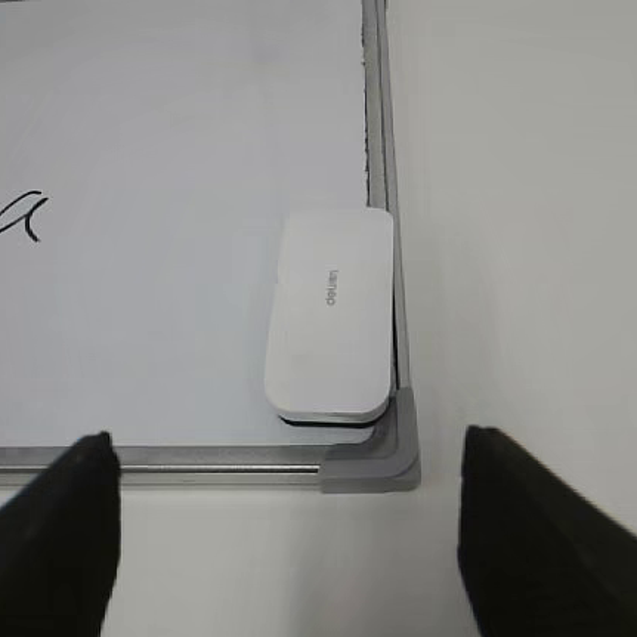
fingertips to the eraser seen at x=330, y=314 along approach axis ... 25.0 centimeters.
the eraser seen at x=330, y=314 side relative to gripper (left/right) ... Right.
